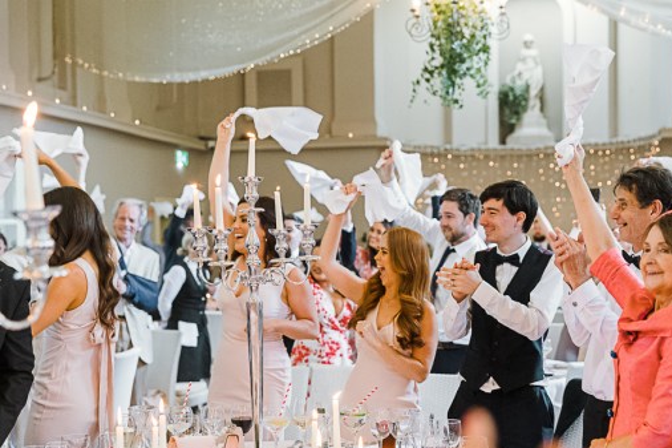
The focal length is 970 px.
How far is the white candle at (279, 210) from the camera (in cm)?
257.6
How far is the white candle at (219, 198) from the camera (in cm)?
245.3
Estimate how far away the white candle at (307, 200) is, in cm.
259.8
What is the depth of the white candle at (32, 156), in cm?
107.9
